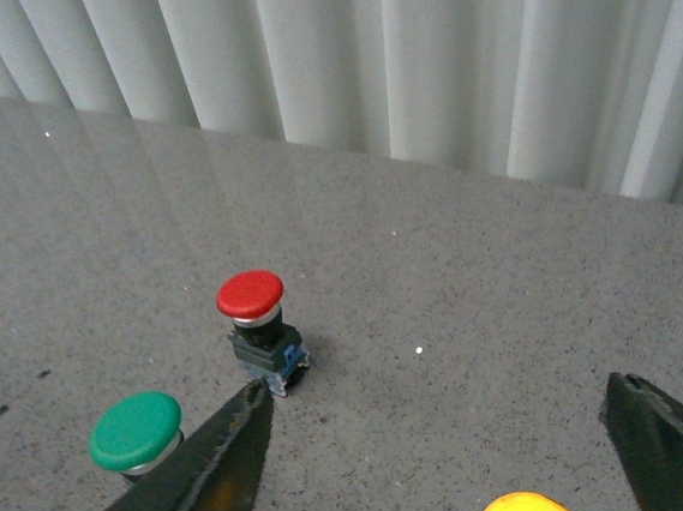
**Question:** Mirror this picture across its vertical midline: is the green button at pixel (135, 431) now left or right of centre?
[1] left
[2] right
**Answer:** [2] right

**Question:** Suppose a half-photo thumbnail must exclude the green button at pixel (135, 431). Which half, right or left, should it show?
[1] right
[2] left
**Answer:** [1] right

